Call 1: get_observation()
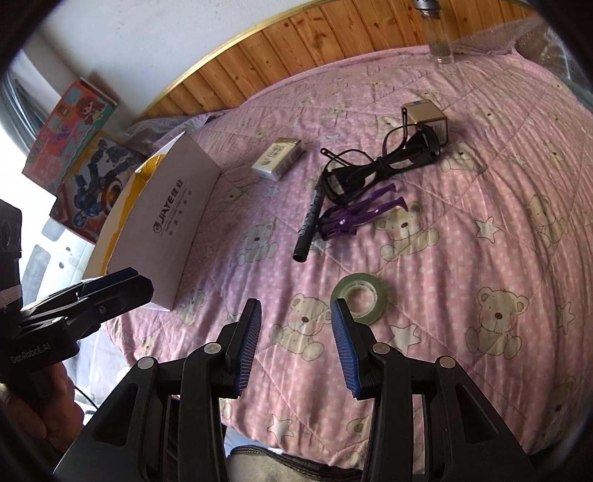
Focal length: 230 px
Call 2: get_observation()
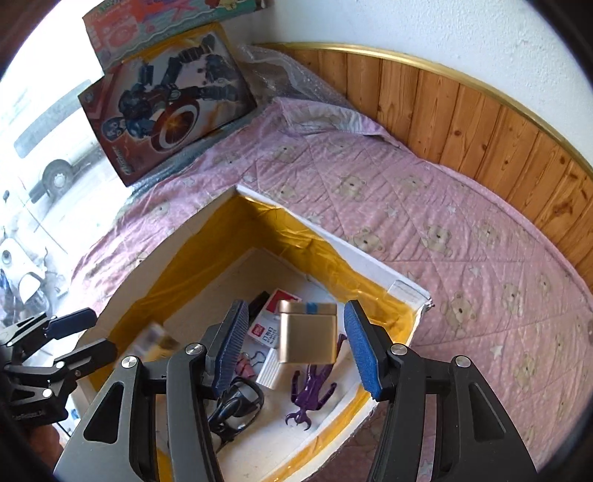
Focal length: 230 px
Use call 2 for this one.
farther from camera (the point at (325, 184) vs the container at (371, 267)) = point at (325, 184)
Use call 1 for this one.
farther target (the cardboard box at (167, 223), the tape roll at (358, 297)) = cardboard box
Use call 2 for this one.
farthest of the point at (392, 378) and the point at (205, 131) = point at (205, 131)
